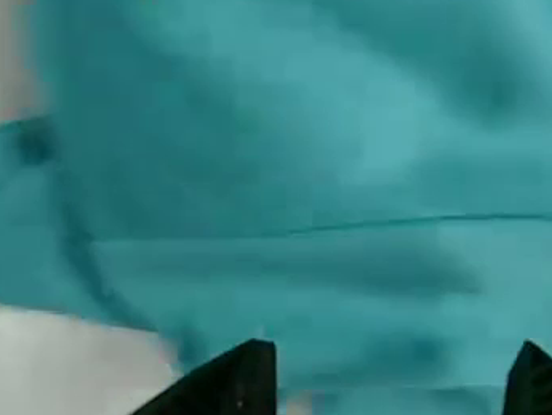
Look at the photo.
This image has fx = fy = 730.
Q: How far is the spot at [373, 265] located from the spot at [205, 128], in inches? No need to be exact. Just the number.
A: 2
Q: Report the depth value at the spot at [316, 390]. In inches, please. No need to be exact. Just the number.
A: 7
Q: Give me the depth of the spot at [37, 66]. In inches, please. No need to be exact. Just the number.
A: 6
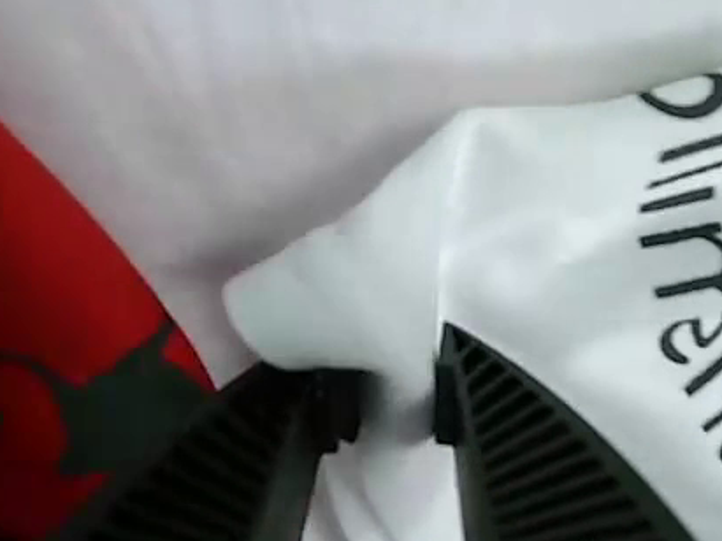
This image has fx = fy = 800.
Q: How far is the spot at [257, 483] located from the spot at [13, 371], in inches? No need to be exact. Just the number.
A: 2
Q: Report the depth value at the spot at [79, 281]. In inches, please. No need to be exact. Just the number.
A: 5
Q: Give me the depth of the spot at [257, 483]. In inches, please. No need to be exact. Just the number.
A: 4
